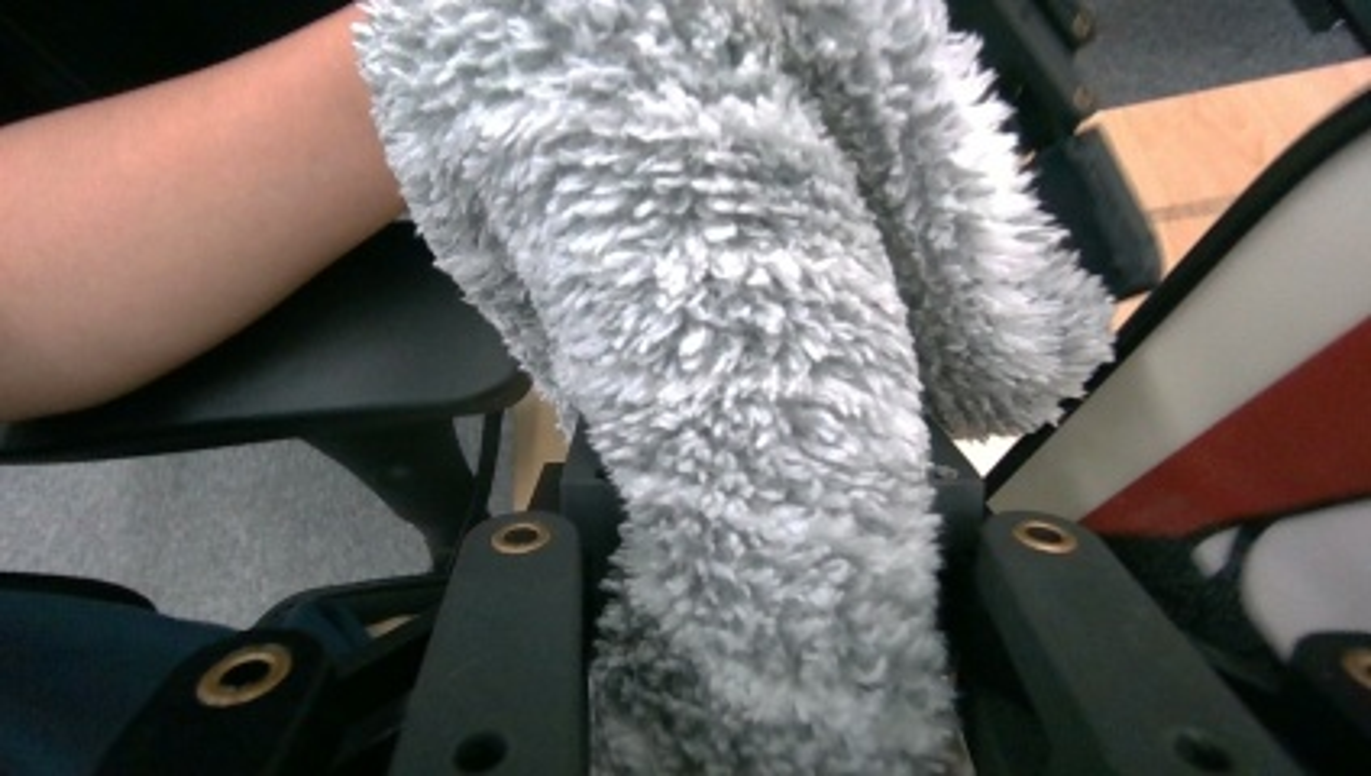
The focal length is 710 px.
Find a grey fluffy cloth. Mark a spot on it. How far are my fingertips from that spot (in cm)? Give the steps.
Where the fingertips would meet: at (739, 428), depth ≈ 11.2 cm
Grey fluffy cloth: at (716, 185), depth ≈ 7.1 cm
Forward = object depth − fingertip depth = 7.1 − 11.2 = -4.1 cm
Right of the fingertips ≈ -0.6 cm
Down from the fingertips ≈ -2.7 cm
Straight-line distance = √(forward² + right² + down²) = √((-4.1)² + (-0.6)² + (-2.7)²) = 4.9 cm
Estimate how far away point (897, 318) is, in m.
0.076
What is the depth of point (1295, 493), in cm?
7.8
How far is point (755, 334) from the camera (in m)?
0.072
